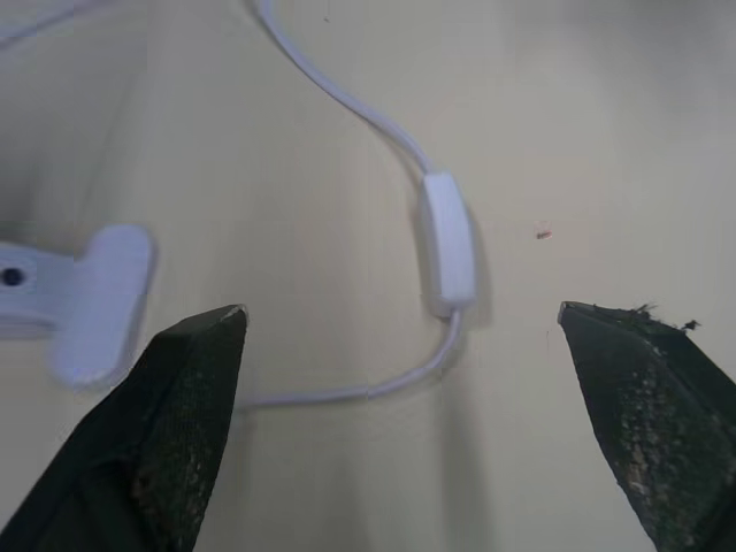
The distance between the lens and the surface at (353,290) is 0.198 metres.
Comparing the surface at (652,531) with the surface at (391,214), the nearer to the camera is the surface at (652,531).
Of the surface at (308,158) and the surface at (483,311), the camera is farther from the surface at (308,158).
